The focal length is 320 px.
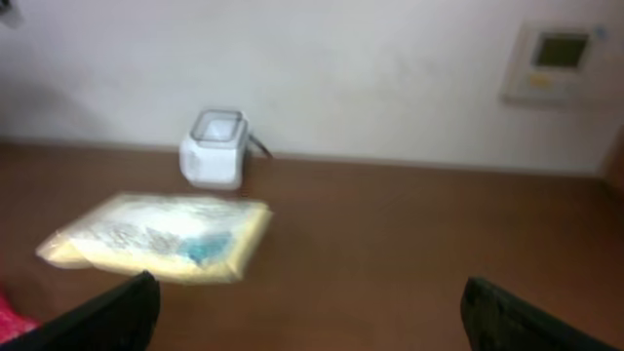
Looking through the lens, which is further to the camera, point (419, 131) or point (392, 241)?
point (419, 131)

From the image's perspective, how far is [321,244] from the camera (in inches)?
15.34

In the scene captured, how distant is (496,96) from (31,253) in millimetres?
723

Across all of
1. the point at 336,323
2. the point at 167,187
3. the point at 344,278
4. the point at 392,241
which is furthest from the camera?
the point at 167,187

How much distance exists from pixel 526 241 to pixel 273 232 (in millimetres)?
336

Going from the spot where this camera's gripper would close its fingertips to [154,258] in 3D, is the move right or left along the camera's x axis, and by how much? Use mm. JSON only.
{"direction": "left", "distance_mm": 155}

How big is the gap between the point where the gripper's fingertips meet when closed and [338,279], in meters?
0.259

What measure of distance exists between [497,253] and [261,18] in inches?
19.47

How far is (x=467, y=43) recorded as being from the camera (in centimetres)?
53.1

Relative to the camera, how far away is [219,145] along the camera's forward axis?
0.490 m

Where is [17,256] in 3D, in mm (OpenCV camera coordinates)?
(-318, 90, 341)

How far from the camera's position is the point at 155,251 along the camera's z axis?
32.3 centimetres

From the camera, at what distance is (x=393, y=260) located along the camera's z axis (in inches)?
14.57

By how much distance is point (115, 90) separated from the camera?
0.587 m

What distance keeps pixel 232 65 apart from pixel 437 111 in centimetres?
38.3

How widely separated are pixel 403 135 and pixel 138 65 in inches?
19.88

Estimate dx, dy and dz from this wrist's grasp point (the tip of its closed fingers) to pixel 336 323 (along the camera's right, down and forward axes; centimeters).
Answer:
(2.6, 10.2, 19.6)

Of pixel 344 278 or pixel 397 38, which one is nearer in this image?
pixel 344 278

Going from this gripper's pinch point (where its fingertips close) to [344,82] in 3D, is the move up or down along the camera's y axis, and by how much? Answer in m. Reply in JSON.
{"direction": "up", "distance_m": 0.200}

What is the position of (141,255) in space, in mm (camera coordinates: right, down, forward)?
(-168, 82, 316)

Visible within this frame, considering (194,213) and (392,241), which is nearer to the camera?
(194,213)

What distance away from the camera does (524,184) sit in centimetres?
56.7

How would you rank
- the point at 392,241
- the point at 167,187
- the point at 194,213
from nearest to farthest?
the point at 194,213
the point at 392,241
the point at 167,187

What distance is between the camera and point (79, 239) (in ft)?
1.066

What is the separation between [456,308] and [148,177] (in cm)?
47.0

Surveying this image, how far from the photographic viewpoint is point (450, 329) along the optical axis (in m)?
0.292

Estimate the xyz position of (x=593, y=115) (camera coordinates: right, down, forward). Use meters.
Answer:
(0.527, -0.109, 0.581)
